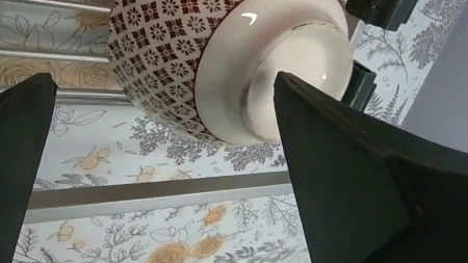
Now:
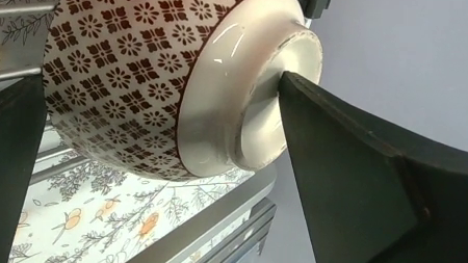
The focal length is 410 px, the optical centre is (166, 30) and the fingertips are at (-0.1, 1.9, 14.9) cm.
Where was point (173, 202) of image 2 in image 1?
[242, 203]
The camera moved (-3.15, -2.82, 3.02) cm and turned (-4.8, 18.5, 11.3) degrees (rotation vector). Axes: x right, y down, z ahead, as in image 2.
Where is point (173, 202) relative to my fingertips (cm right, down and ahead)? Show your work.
Match in image 1: (242, 203)
Lens distortion: small
With the camera's turn undone = (242, 203) rotated by (4.8, -18.5, -11.3) degrees = (137, 157)
Parallax in y = 157 - 202 = -45 px
Pixels from centre = 157 - 30 = 127 px
Depth = (focal length · move down - pixels from centre · move ahead) / parallax = (410 · (-2.82) - 127 · 3.02) / (-45) = (-1156.2 - 383.54) / (-45) = -1539.74 / (-45) = 34.2 cm
Right of the camera = (x - centre x) · depth / focal length = (173 - 166) · 34.2 / 410 = 0.6 cm
Down from the camera = (y - centre y) · depth / focal length = (202 - 30) · 34.2 / 410 = 14.3 cm
From the fingertips = (right, down, depth) - fingertips = (0.6, 14.3, 34.2) - (-0.1, 1.9, 14.9) = (0.7, 12.4, 19.3) cm
Between the fingers? no
